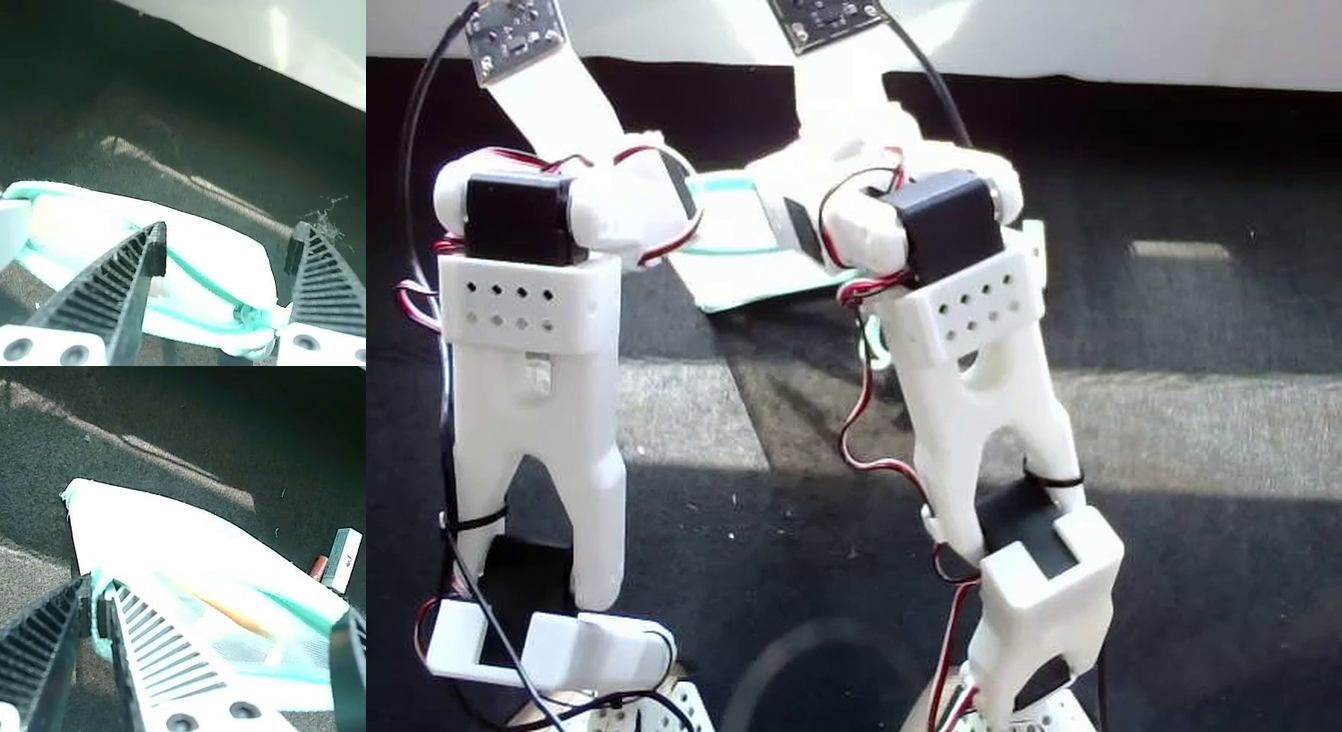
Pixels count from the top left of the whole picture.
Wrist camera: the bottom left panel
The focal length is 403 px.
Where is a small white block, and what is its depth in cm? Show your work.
Pixel: (343, 557)
Opposite edges: (329, 555), (353, 563)
Apparent size = sqrt((353 - 329)**2 + (563 - 555)**2) = 25 px
True size ~ 2.2 cm
Distance = focal length * true size / apparent size = 403 * 2.2 / 25 = 35.5 cm
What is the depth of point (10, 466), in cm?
30.4
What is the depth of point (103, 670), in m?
0.302
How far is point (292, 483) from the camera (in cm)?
35.6
